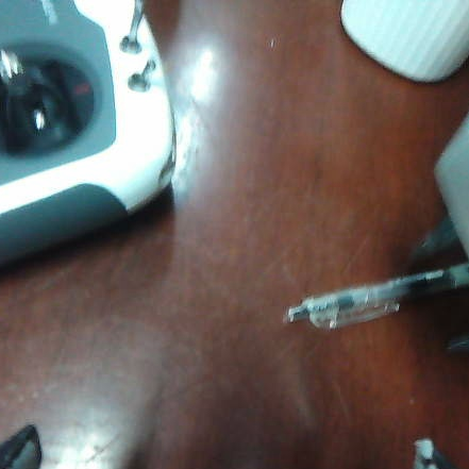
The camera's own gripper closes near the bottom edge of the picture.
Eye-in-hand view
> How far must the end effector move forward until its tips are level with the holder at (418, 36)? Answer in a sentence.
Only counting the approach direction, the holder is forward of the fingertip plane by 23.5 cm.
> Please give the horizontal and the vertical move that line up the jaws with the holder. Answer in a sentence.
The in-plane displacement between the gripper axis and the holder amounts to 8.9 cm right and 5.5 cm up.
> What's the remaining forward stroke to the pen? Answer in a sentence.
To be level with the pen, the gripper must still advance 13.2 cm.
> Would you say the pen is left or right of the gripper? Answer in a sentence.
To grasp the pen, the jaws have to slide right.
